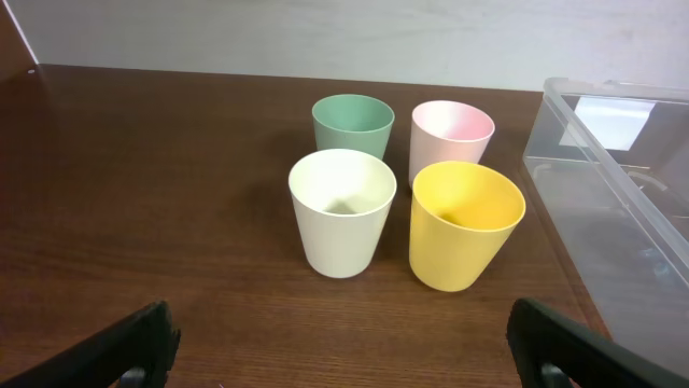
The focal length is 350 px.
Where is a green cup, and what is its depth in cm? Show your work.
Location: (352, 116)
Edge pixels: (313, 118), (389, 130)
Size in pixels = √((389 − 313)² + (130 − 118)²) = 77 px
True size ≈ 7.6 cm
Distance = focal length × true size / size in pixels = 350 × 7.6 / 77 = 34.5 cm
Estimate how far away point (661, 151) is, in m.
0.404
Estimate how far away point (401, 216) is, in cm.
35.0
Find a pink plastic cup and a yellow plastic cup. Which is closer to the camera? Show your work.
Pink plastic cup: pixel (453, 127), depth ≈ 36.2 cm
Yellow plastic cup: pixel (467, 204), depth ≈ 29.1 cm
Compare the depths: 29.1 < 36.2
Closer: yellow plastic cup
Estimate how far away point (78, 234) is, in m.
0.316
